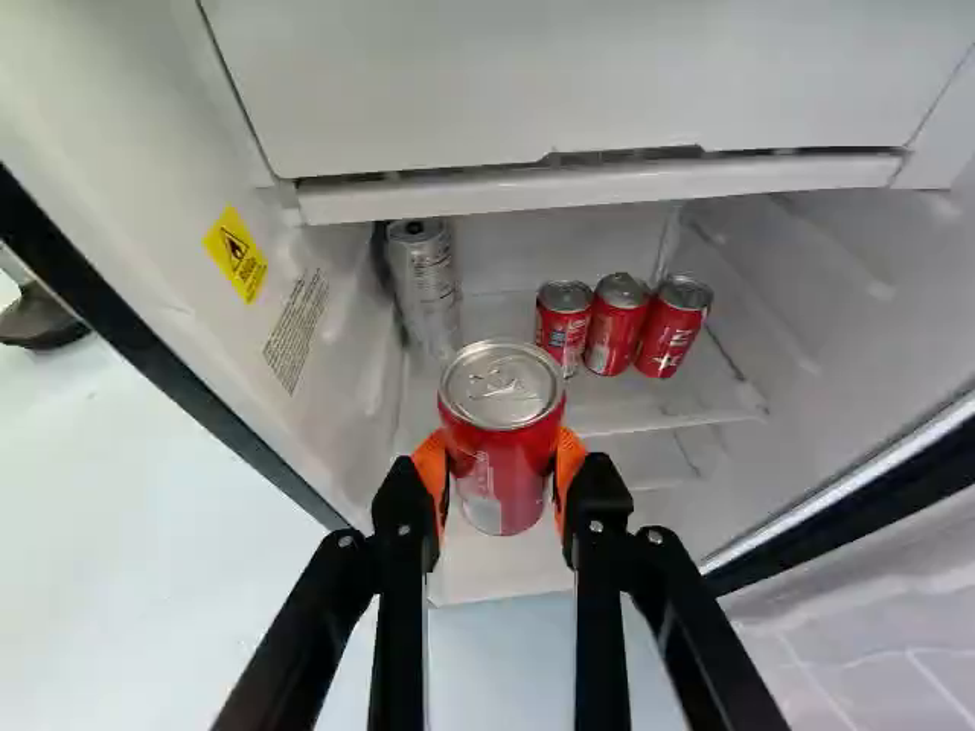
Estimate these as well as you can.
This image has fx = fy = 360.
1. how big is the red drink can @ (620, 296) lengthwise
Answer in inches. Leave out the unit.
4.4
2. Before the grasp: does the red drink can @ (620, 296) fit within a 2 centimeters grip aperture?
No.
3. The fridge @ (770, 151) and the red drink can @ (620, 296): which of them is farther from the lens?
red drink can
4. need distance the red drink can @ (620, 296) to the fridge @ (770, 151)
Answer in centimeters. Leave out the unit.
16.9
